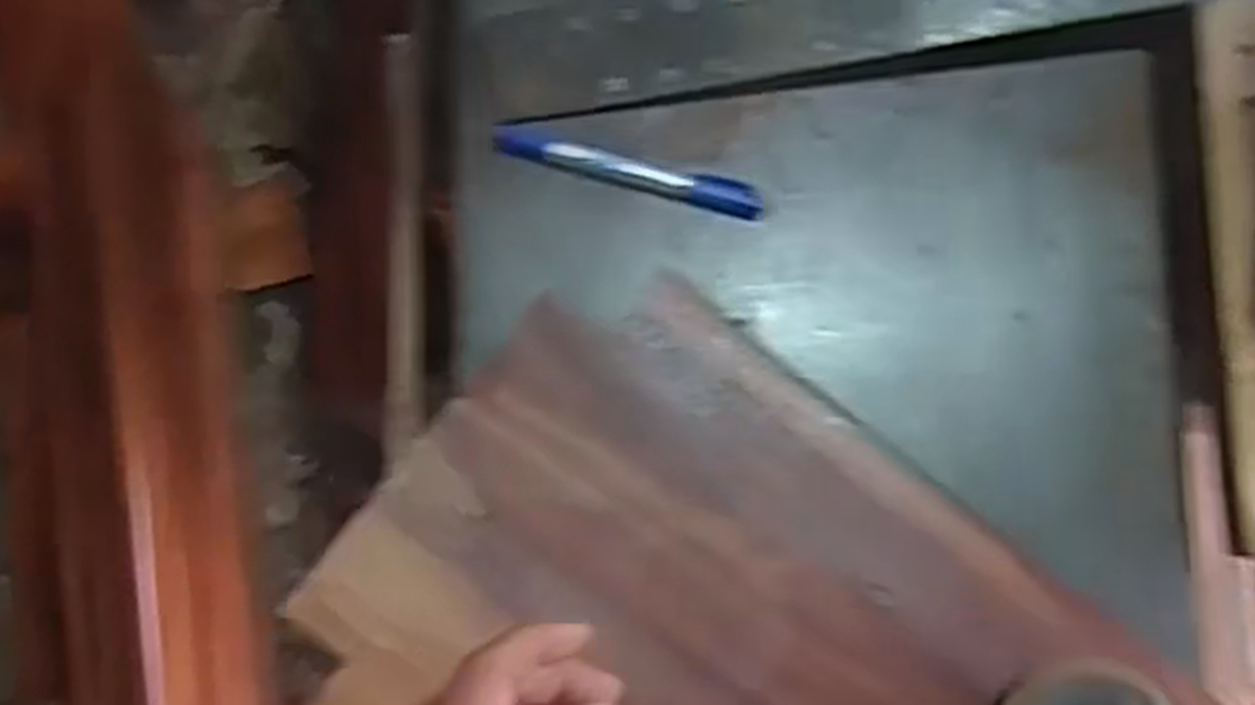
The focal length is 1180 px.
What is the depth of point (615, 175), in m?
0.562
